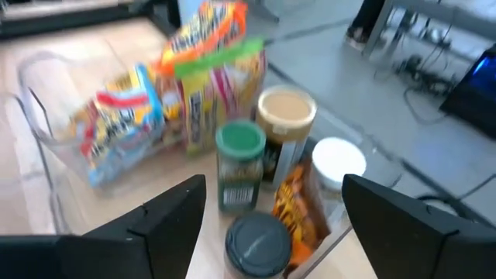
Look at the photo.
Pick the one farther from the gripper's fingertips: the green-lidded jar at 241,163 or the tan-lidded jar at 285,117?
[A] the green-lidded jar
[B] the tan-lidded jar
B
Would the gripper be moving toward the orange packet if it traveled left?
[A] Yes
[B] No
B
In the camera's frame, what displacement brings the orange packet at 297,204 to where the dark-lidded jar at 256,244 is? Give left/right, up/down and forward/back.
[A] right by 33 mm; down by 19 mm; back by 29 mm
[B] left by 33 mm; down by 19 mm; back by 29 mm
B
